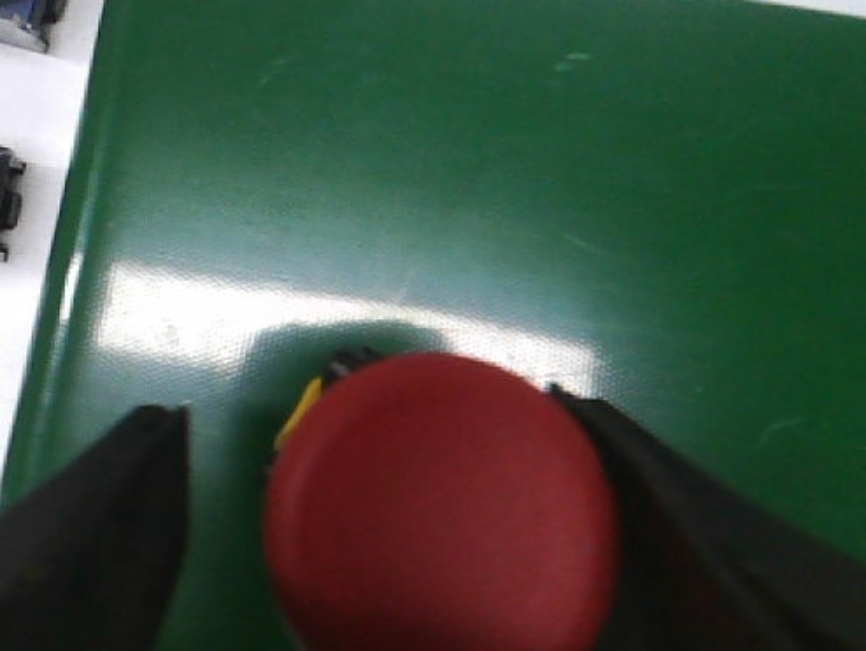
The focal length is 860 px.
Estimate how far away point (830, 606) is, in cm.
7.2
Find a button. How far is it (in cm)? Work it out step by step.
Pixel: (440, 534)
Edge pixels: (265, 536), (616, 536)
Size in the image = 616 - 265 = 351 px
True size ≈ 4.0 cm
Depth = focal length · true size / size in the image = 860 · 4.0 / 351 = 9.8 cm
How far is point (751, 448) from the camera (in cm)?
16.4
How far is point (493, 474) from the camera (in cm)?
9.6
